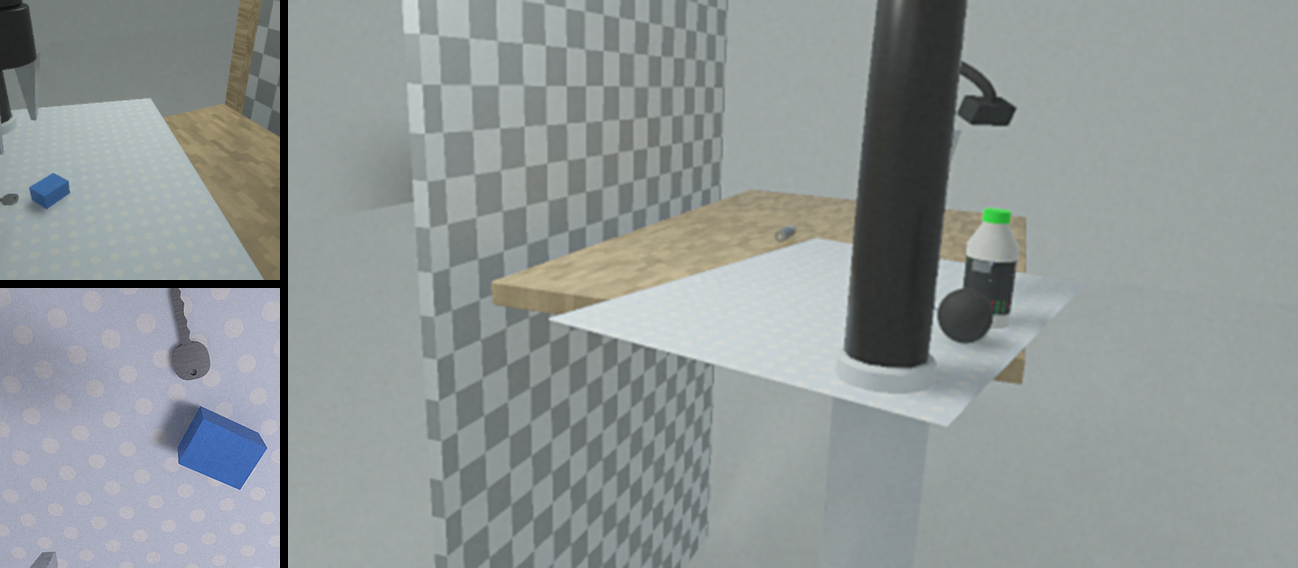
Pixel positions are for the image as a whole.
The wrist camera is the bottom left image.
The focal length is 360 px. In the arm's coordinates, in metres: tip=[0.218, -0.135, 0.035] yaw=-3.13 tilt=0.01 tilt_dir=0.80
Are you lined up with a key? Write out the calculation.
Key: at (188, 349)
Spot straight below the gripper: (170, 425)
Error right in the picture ≈ 0.013 m
Error up in the picture ≈ 0.050 m
Picture right, in the arm's axes = (cos(yaw), sin(yaw)) = (cos(-3.13), sin(-3.13)) = (-1.000, -0.012)
Picture up, in the arm's axes = (-sin(yaw), cos(yaw)) = (0.012, -1.000)
Move = error right × picture right + error up × picture up = 0.013 × (-1.000, -0.012) + 0.050 × (0.012, -1.000) = (-0.012, -0.050) m
Target = tip + move = (0.218, -0.135) + (-0.012, -0.050) = (0.206, -0.185) m
Length of the move = √((-0.012)² + (-0.050)²) = 0.051 m
Lined up (within 0.02 m)? 0.051 ≥ 0.02, so no
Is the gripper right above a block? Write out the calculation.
Block: at (220, 448)
Spot straight below the gripper: (170, 425)
Error right in the picture ≈ 0.030 m
Error up in the picture ≈ -0.007 m
Picture right, in the arm's axes = (cos(yaw), sin(yaw)) = (cos(-3.13), sin(-3.13)) = (-1.000, -0.012)
Picture up, in the arm's axes = (-sin(yaw), cos(yaw)) = (0.012, -1.000)
Move = error right × picture right + error up × picture up = 0.030 × (-1.000, -0.012) + (-0.007) × (0.012, -1.000) = (-0.030, 0.007) m
Target = tip + move = (0.218, -0.135) + (-0.030, 0.007) = (0.188, -0.128) m
Length of the move = √((-0.030)² + 0.007²) = 0.031 m
Lined up (within 0.02 m)? 0.031 ≥ 0.02, so no
